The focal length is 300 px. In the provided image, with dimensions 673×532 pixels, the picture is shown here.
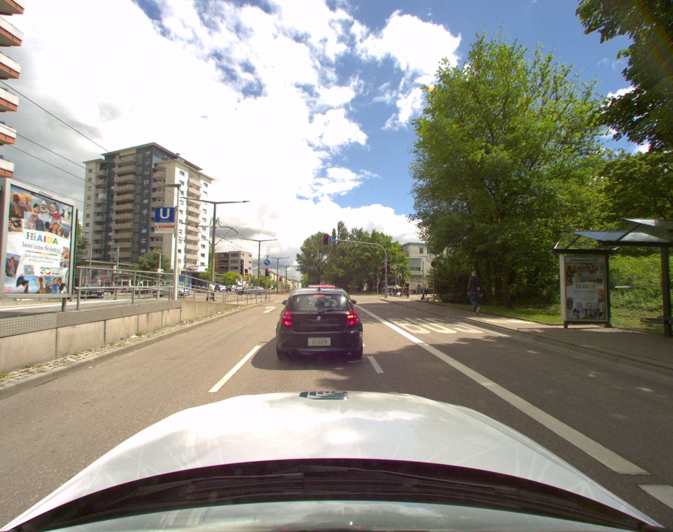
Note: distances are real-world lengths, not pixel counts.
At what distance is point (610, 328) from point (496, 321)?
283 cm

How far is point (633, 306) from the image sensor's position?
41.4 ft

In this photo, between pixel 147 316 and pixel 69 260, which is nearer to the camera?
pixel 69 260

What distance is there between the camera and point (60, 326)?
16.9ft

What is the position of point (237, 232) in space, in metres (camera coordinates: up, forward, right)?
(3.41, 30.47, -10.46)

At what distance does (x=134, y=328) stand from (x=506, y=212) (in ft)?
53.0

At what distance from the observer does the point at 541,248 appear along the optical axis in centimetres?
1606

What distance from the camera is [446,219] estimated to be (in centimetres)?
1423

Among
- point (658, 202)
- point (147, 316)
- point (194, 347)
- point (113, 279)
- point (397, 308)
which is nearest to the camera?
point (194, 347)

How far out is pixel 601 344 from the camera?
6553 mm

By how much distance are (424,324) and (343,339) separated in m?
6.25

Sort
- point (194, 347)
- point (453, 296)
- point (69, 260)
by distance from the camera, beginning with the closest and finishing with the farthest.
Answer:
point (69, 260) → point (194, 347) → point (453, 296)

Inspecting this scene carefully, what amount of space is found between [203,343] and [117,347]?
1.80 m

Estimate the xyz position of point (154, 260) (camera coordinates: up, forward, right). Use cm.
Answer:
(110, 5933, -3780)

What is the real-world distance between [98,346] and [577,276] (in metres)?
13.0

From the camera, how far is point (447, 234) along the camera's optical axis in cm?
1505

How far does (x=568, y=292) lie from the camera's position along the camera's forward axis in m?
9.47

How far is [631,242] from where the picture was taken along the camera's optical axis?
8.03 m

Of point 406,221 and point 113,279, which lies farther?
point 406,221

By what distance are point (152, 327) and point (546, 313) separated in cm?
1550

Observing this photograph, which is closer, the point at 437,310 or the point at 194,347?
the point at 194,347

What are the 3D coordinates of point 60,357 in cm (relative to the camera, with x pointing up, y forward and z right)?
(-168, 514, -514)

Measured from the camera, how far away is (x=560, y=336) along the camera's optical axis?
748 centimetres
